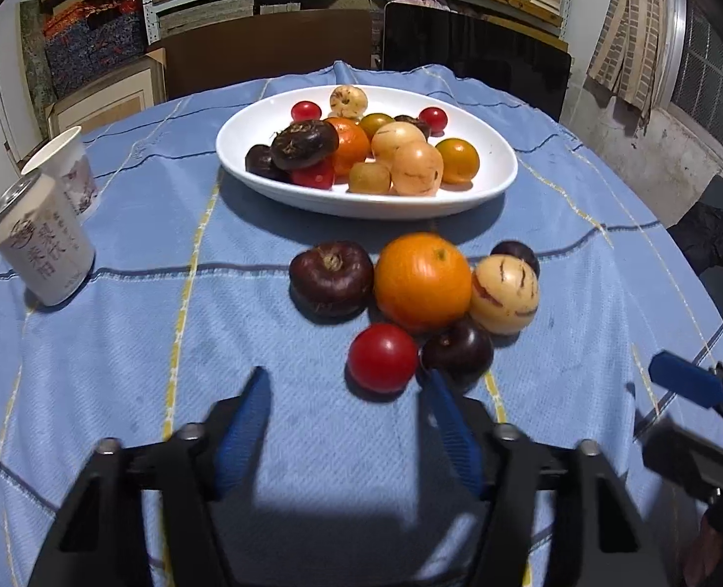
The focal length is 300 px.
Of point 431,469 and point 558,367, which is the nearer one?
point 431,469

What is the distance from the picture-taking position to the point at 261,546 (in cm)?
8.5

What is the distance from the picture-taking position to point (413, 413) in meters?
0.13

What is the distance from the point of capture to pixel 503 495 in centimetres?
5.0

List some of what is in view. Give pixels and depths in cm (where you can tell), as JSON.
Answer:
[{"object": "tabletop", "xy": [154, 317], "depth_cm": 14.3}, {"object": "white fruit plate", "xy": [495, 179]}, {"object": "red tomato", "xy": [383, 357], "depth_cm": 11.4}]

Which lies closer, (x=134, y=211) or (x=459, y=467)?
(x=459, y=467)

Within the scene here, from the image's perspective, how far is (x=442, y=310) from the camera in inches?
5.00

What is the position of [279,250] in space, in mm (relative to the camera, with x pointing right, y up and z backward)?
(-49, 26, -176)

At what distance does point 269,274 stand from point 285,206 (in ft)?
0.20

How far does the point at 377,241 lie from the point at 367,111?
0.683ft

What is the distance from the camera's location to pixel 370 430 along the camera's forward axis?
0.395 feet

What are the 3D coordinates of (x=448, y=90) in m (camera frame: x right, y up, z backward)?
(0.146, 0.333, -0.402)

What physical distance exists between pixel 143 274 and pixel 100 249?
68 millimetres

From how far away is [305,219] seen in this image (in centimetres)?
19.5

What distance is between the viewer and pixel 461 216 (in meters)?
0.21

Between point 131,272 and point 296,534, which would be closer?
point 296,534

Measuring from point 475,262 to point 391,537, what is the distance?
0.523ft

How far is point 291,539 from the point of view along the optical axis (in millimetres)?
89
